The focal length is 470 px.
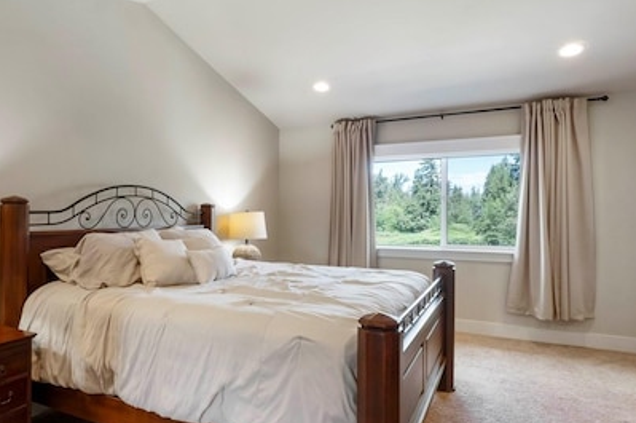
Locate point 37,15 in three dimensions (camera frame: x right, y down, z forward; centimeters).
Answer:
(-184, -129, 284)

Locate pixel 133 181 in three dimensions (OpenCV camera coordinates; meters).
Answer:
(-1.50, -0.24, 3.64)

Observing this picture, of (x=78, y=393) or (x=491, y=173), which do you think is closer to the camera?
(x=78, y=393)

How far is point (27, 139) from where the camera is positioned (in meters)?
2.80

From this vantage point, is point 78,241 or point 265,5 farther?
point 265,5

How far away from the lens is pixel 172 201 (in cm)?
408

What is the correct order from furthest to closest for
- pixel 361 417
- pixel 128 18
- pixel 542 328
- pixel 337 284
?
pixel 542 328
pixel 128 18
pixel 337 284
pixel 361 417

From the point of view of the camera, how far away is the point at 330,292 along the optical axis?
263 centimetres

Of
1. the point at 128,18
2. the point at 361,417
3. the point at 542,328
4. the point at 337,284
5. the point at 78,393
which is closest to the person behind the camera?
the point at 361,417

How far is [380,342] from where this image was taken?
5.70ft

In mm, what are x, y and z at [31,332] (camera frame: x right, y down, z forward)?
(-1583, 669, 2429)

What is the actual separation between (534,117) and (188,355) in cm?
416

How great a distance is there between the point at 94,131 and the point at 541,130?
4.07 meters

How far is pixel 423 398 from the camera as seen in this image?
2669 millimetres

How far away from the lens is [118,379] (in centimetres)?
223

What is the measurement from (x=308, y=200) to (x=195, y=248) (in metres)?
2.62

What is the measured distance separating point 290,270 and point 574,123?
3.11 m

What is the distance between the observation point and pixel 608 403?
11.7ft

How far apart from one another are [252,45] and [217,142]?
104 cm

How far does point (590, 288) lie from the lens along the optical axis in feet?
15.9

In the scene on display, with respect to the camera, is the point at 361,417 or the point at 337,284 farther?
the point at 337,284

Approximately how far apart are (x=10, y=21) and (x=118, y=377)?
2251mm

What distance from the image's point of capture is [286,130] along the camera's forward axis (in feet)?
19.6
